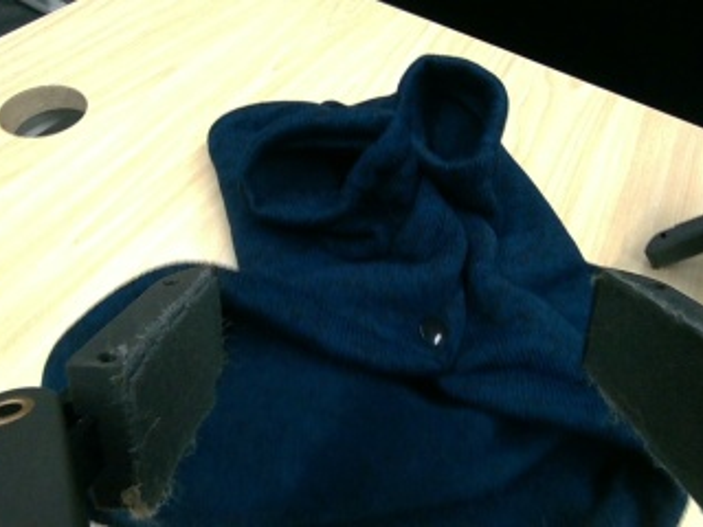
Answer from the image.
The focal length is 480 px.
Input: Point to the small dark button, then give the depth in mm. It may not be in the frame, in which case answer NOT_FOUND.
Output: (x=429, y=330), 185 millimeters
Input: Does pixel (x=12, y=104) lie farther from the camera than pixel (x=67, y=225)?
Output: Yes
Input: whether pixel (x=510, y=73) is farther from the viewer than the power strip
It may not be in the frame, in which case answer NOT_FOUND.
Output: NOT_FOUND
